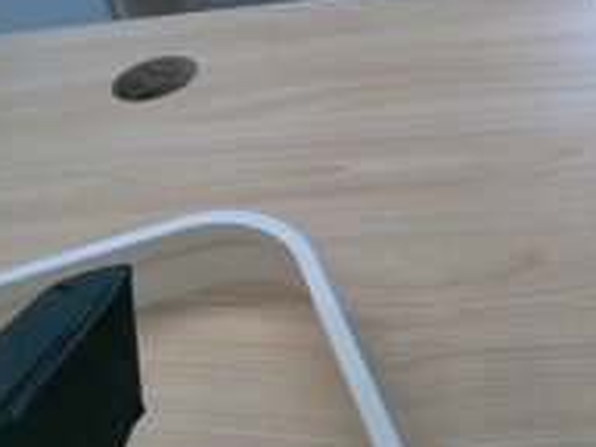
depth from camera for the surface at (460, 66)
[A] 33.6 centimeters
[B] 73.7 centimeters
A
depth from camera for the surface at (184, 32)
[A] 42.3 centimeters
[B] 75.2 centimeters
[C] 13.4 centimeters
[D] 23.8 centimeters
A
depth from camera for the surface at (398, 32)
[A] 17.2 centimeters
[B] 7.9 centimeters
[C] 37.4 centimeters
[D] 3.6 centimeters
C
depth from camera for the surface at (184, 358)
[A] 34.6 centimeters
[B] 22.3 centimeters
B
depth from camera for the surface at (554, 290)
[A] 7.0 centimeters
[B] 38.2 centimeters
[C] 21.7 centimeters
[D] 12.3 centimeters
C
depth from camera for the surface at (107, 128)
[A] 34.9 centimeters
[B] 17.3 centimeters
A
